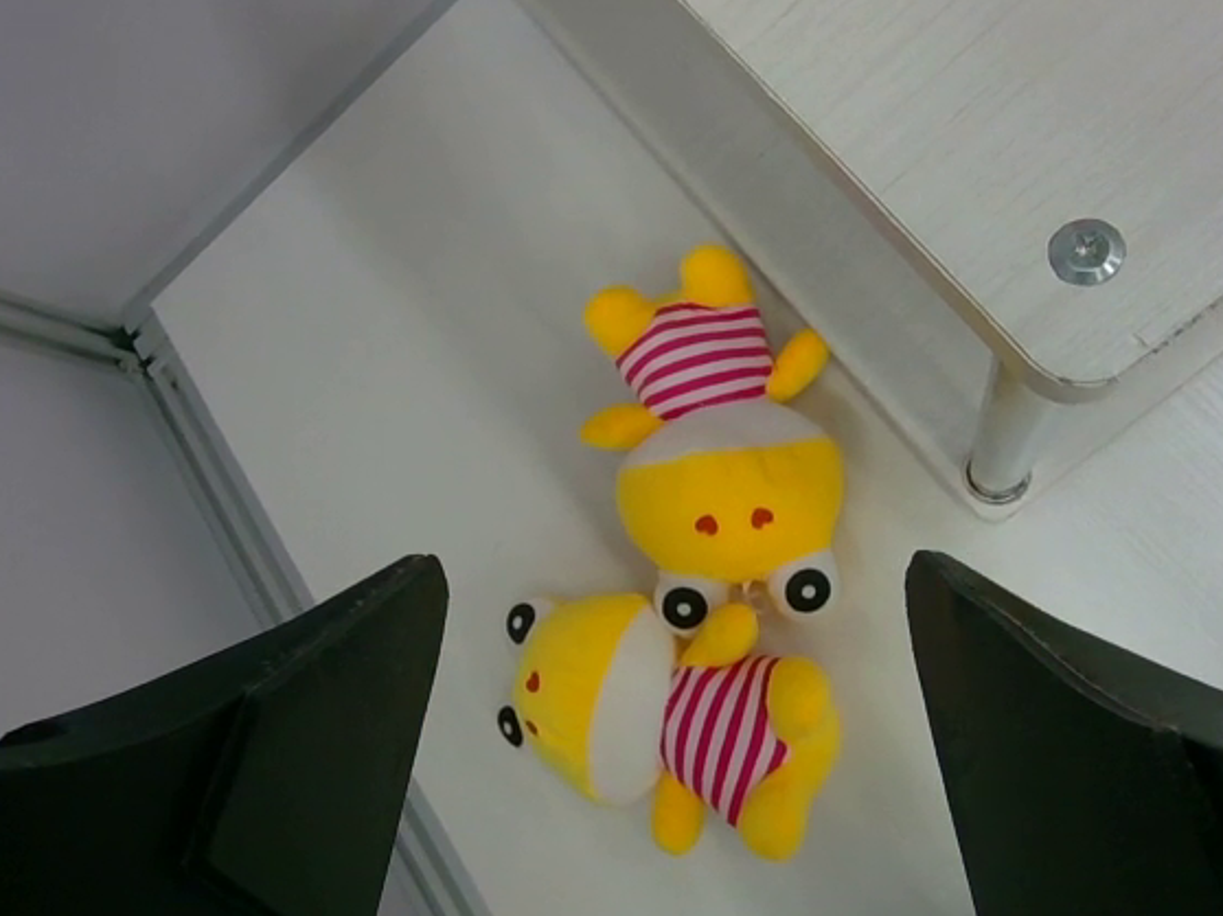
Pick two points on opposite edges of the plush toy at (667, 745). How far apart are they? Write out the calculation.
Physical size ~ 10.7 cm
Edges: (660, 845), (676, 638)
Apparent size = sqrt((676 - 660)**2 + (845 - 638)**2) = 208 px
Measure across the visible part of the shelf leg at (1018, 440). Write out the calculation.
Physical size ~ 2.1 cm
Edges: (978, 429), (1041, 447)
Apparent size = sqrt((1041 - 978)**2 + (447 - 429)**2) = 66 px
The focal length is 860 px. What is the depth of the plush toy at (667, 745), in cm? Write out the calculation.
Depth = focal length * physical size / apparent size = 860 * 10.7 / 208 = 44.2 cm
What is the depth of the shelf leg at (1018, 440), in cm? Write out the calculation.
Depth = focal length * physical size / apparent size = 860 * 2.1 / 66 = 27.4 cm
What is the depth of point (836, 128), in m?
0.16
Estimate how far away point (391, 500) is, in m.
0.59
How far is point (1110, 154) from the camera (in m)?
0.15
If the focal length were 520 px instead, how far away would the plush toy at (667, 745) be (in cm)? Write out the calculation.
Depth = focal length * physical size / apparent size = 520 * 10.7 / 208 = 26.8 cm
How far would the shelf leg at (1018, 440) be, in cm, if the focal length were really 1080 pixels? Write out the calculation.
Depth = focal length * physical size / apparent size = 1080 * 2.1 / 66 = 34.4 cm
